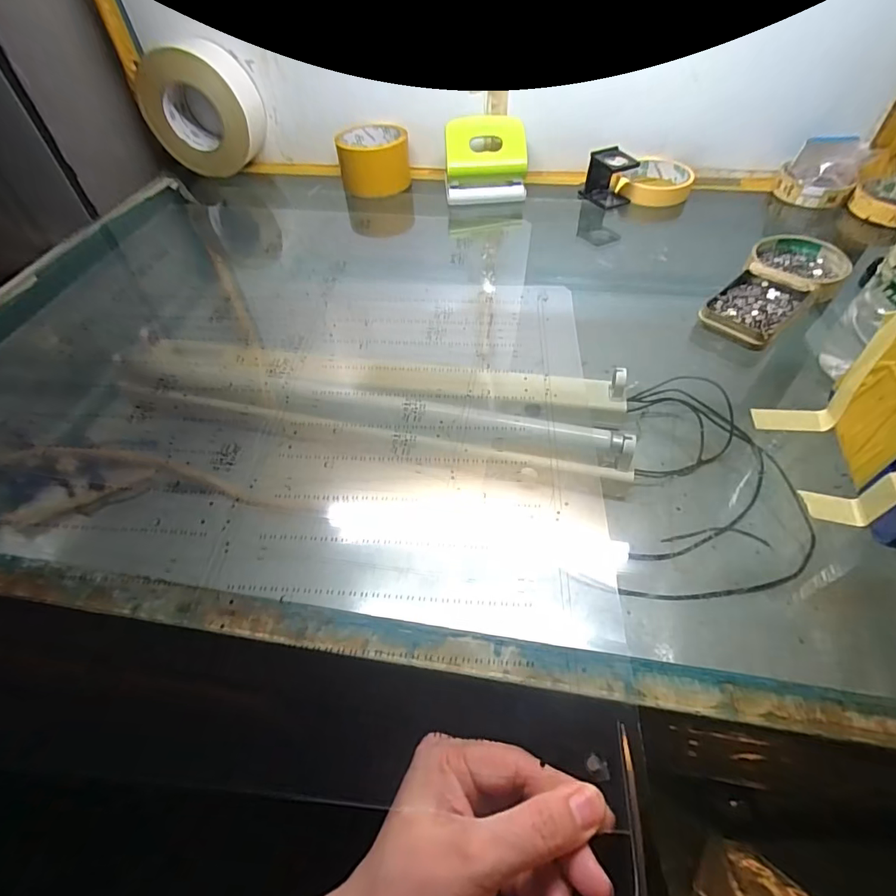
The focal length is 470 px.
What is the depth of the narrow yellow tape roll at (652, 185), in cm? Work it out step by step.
Endpoints: (613, 176), (692, 190)
Actual span ≈ 10.0 cm
Apparent span = sqrt((692 - 613)^2 + (190 - 176)^2) = 80 px
Distance from the camera = focal length * actual span / apparent span = 470 * 10.0 / 80 = 58.8 cm
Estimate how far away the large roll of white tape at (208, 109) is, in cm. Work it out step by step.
Endpoints: (200, 39), (200, 175)
Actual span ≈ 17.9 cm
Apparent span = 175 - 39 = 136 px
Distance from the camera = focal length * actual span / apparent span = 470 * 17.9 / 136 = 61.9 cm
